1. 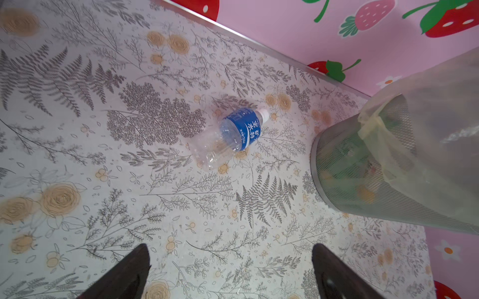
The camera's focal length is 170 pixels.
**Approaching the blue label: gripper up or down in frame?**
up

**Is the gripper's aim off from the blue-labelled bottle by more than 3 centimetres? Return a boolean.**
false

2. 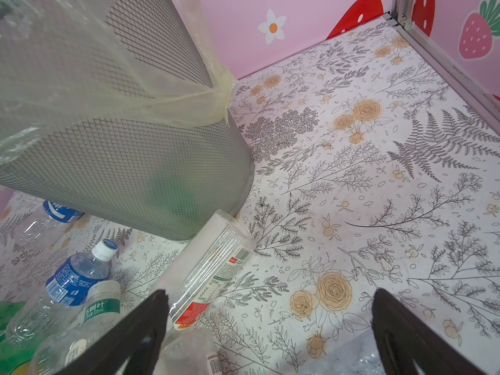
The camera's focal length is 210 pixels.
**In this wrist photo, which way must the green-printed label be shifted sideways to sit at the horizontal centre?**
right

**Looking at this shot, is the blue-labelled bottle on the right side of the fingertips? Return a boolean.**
false

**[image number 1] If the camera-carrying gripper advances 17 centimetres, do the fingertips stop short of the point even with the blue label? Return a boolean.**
true

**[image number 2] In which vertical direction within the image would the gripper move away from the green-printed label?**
up

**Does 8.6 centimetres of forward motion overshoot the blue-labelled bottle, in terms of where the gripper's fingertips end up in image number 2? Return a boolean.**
false

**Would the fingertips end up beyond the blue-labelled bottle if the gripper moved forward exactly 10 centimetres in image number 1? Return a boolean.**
false

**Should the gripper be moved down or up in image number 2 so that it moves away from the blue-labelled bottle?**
up

